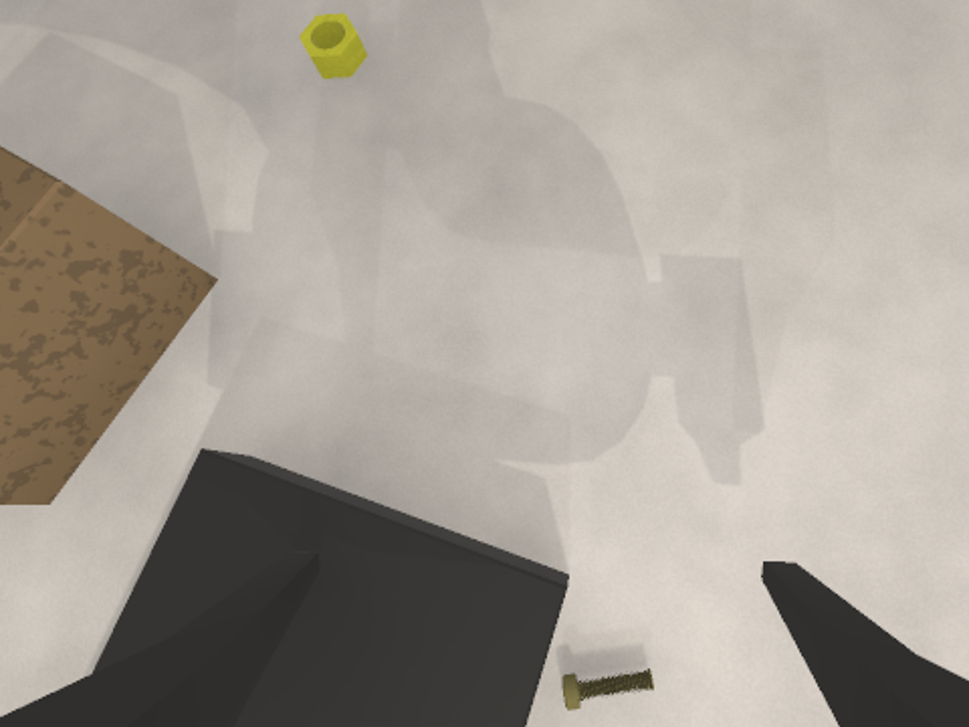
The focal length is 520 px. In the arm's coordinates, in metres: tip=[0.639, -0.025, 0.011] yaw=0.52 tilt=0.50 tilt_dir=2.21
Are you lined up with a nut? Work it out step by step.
Nut: at (328, 37)
Where the gripper would land: (545, 555)
Gap right in the picture ≈ -0.084 m
Gap up in the picture ≈ 0.184 m
Picture right, in the arm's axes = (cos(yaw), sin(yaw)) = (cos(0.52), sin(0.52)) = (0.868, 0.497)
Picture up, in the arm's axes = (-sin(yaw), cos(yaw)) = (-0.497, 0.868)
Move = gap right * picture right + gap up * picture up = -0.084 * (0.868, 0.497) + 0.184 * (-0.497, 0.868) = (-0.164, 0.118) m
New position = tip + move = (0.639, -0.025) + (-0.164, 0.118) = (0.475, 0.093) m
Distance to move = sqrt((-0.164)^2 + 0.118^2) = 0.202 m
Lined up (within 0.02 m)? 0.202 >= 0.02, so no
